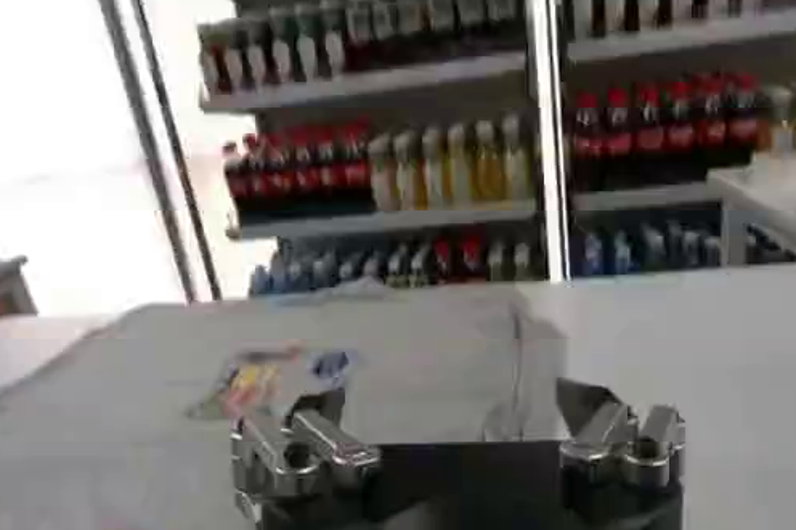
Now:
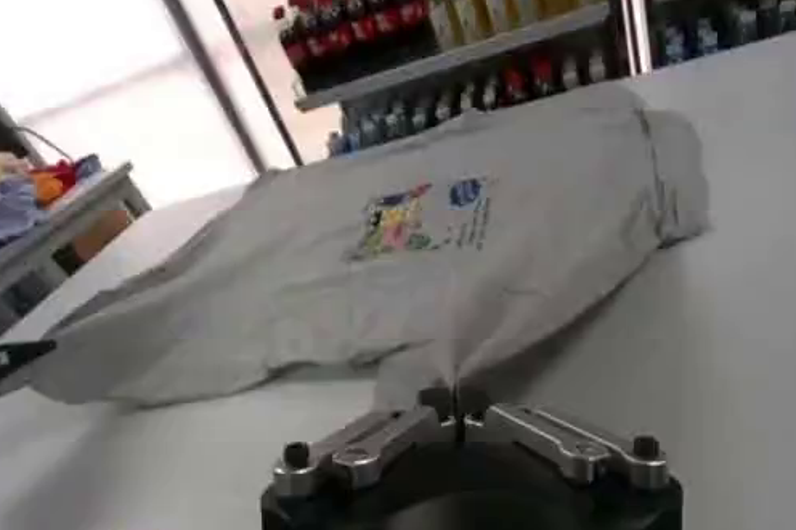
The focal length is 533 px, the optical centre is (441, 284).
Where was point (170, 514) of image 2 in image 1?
out of view
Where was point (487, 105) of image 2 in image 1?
[413, 269]
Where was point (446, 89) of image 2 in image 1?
[380, 246]
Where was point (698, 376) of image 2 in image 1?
out of view
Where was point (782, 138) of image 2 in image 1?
[646, 389]
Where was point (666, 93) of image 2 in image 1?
[553, 311]
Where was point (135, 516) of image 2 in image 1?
out of view
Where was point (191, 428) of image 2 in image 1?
out of view
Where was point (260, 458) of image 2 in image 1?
out of view
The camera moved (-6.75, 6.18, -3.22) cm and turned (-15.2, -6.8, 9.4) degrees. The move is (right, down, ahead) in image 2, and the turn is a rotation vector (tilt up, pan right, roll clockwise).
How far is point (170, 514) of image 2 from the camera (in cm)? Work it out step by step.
Match in image 1: out of view, so can't triangulate
Depth ≈ 33.8 cm
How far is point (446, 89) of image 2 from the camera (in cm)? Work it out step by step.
Match in image 1: (380, 246)
Lens distortion: small
With the camera's turn undone = (380, 246) rotated by (15.2, 6.8, -9.4) degrees = (424, 105)
Shift in x = 424 - 446 = -22 px
Pixels from centre = 424 - 441 = -17 px
Depth = (focal length * move right - pixels from centre * move ahead) / shift = (533 * (-6.75) - (-17) * (-3.22)) / (-22) = (-3597.75 - 54.74) / (-22) = -3652.49 / (-22) = 166.0 cm
